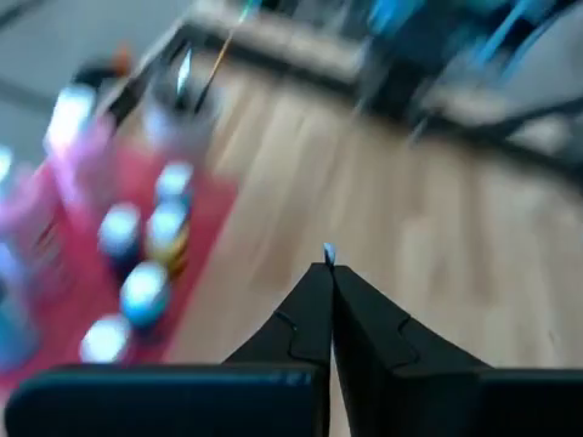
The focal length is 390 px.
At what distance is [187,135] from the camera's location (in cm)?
42.2

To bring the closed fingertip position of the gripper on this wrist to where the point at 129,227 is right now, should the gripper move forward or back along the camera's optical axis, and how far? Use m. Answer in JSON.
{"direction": "forward", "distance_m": 0.218}

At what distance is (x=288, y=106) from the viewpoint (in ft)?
2.067

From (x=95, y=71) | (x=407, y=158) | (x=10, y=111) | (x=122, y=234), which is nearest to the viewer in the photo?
(x=122, y=234)

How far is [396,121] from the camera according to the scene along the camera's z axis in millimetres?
661

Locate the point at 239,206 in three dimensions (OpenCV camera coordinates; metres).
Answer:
(-0.064, -0.014, 0.489)

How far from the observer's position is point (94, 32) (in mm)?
2035

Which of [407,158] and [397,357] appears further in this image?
[407,158]

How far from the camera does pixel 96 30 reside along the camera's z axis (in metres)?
2.047

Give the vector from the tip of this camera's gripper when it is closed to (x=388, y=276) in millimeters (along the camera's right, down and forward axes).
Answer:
(107, 50, 368)

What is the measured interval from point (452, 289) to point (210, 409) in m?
0.503

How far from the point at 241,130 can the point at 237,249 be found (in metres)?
0.202

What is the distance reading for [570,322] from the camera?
499mm

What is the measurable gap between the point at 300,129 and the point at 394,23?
0.213 metres

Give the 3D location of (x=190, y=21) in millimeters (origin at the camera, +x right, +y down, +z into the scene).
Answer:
(-175, -340, 677)

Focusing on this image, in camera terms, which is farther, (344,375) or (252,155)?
(252,155)

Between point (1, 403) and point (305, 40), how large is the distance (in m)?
0.695

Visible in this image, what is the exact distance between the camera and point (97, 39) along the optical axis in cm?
200.5

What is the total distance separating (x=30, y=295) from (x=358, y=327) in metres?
0.371

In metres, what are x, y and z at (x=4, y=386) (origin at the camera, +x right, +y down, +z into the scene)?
(-0.236, 0.138, 0.320)

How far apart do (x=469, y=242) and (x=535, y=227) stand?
0.444 ft

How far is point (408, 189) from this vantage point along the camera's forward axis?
22.76 inches

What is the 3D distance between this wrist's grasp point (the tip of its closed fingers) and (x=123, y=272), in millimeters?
293

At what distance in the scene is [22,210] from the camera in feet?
0.894

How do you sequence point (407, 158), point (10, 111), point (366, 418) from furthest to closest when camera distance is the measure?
point (10, 111)
point (407, 158)
point (366, 418)

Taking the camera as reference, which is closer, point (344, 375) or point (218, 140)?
point (344, 375)

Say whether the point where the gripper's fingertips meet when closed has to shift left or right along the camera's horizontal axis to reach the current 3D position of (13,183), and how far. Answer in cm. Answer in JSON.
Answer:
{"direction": "left", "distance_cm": 20.0}
